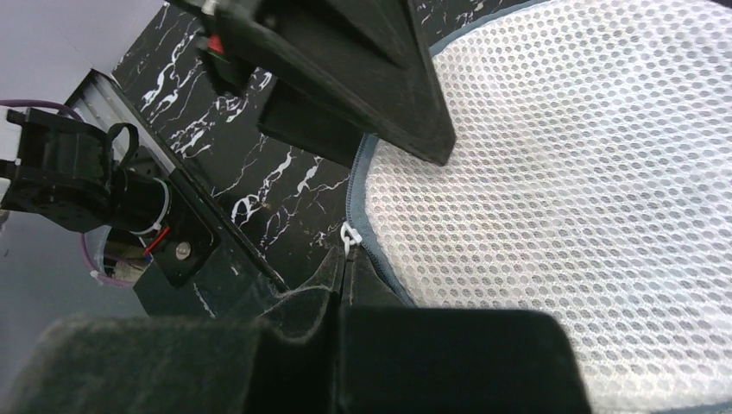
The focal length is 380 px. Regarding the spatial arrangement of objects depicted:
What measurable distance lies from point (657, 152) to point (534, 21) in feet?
0.233

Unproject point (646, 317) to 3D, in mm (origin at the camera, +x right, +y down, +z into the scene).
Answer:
(81, 31, 107)

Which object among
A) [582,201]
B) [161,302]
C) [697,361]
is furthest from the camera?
[161,302]

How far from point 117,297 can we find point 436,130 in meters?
0.432

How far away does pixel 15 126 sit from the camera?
0.282 metres

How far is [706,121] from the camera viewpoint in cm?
12.2

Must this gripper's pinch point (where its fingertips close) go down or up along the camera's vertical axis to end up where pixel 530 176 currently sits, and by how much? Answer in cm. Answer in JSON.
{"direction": "up", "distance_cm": 3.0}

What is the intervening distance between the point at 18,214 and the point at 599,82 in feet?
2.378

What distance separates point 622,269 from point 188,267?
37.4 cm

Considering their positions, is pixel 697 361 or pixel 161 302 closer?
pixel 697 361

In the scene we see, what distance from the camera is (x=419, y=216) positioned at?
13.7cm

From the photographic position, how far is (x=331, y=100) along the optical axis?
119 mm

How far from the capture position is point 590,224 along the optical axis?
0.123 metres

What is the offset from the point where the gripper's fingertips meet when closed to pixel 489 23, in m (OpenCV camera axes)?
(0.061, -0.098, 0.011)

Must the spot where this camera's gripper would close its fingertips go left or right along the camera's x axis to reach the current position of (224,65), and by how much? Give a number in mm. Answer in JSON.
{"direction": "left", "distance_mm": 42}

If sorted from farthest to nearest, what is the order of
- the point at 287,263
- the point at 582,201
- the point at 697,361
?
the point at 287,263, the point at 582,201, the point at 697,361

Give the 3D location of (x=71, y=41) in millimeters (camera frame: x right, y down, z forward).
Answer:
(-414, -237, 519)

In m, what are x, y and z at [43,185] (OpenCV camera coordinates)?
(-0.252, -0.020, 0.288)

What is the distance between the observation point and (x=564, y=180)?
0.434 ft

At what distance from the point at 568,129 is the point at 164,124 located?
472 mm

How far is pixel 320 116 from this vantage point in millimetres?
196

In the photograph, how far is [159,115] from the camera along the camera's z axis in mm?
479

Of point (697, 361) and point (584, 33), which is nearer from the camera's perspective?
point (697, 361)

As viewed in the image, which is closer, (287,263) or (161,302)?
(287,263)

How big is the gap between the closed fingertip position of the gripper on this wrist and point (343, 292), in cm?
5.3

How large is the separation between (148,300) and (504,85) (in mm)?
401

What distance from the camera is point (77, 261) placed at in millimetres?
461
